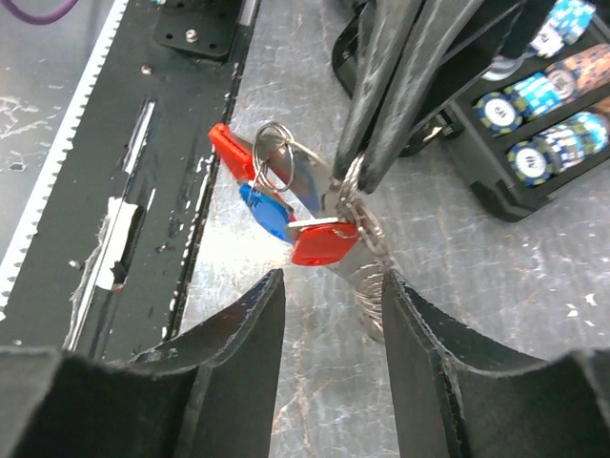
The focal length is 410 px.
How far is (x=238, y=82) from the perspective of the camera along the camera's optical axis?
39.9 centimetres

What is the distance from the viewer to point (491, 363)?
65 mm

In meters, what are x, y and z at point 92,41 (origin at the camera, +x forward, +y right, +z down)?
(0.391, -0.193, -0.171)

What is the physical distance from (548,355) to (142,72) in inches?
17.12

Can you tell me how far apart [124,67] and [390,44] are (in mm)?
350

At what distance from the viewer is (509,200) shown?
326 millimetres

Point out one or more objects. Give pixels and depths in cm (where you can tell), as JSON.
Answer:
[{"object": "keyring", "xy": [368, 229]}, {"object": "keys", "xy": [321, 243], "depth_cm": 15.7}]

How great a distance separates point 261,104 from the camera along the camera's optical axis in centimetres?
38.9

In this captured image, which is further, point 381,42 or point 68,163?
point 68,163

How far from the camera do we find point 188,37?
0.39m

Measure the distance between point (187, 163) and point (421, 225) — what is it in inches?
8.32

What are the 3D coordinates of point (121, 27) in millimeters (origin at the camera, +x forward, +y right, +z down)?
(398, -170, -188)

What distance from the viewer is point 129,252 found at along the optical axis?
13.13 inches

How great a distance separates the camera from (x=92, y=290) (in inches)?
12.52

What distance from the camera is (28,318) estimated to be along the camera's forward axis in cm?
30.6

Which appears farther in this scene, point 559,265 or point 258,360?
point 559,265

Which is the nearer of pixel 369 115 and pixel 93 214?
pixel 369 115

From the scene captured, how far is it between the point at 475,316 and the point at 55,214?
34.8 centimetres
